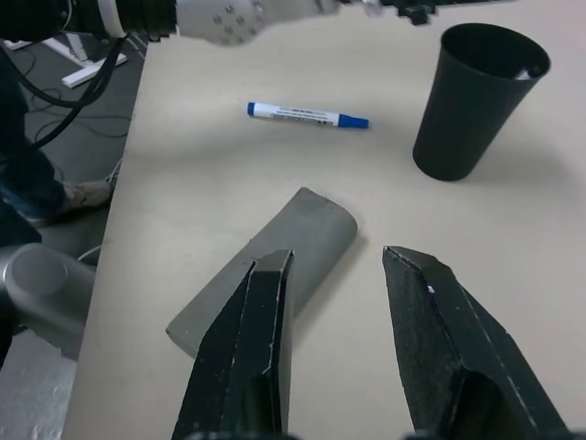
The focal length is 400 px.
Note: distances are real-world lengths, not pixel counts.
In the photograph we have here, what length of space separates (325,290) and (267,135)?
177 millimetres

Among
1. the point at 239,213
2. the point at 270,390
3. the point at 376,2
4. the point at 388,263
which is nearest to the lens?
the point at 270,390

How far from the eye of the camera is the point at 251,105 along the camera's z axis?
0.407 meters

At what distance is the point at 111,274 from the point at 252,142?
6.91 inches

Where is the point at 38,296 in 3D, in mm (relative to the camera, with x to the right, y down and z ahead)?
(-251, 76, 389)

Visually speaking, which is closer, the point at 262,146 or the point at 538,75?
the point at 538,75

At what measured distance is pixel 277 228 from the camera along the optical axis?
301 mm

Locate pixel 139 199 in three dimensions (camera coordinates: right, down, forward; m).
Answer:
(-0.131, -0.017, 0.339)

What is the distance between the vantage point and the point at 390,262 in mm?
100

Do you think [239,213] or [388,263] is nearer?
[388,263]

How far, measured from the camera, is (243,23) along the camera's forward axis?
0.931 feet

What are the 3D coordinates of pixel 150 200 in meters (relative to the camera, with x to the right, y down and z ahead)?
(-0.121, -0.016, 0.338)

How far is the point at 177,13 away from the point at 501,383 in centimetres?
30.3

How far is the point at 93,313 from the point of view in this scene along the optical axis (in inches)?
10.79

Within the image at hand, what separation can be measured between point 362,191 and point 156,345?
0.206 metres

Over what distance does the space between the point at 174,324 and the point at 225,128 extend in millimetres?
211

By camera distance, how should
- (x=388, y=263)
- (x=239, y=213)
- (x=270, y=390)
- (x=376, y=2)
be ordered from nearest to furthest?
(x=270, y=390), (x=388, y=263), (x=376, y=2), (x=239, y=213)

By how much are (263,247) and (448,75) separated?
181mm

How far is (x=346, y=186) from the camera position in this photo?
354mm

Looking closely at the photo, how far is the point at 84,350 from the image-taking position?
0.258m

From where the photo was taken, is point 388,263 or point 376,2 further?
point 376,2

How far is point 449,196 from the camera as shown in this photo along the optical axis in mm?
351

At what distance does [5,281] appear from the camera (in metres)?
0.370
